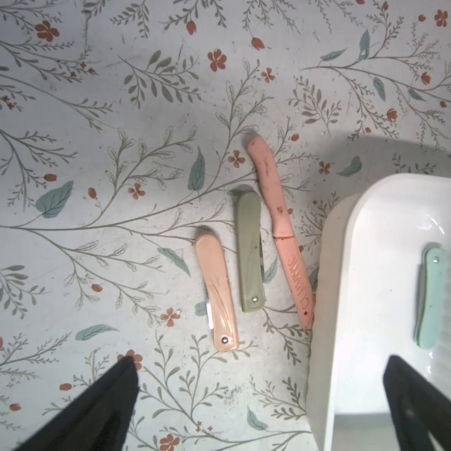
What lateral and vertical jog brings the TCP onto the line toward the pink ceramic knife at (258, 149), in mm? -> That's 1 millimetre left and 44 millimetres up.
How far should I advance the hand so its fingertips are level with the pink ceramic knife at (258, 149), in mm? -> I'd say 159 millimetres.
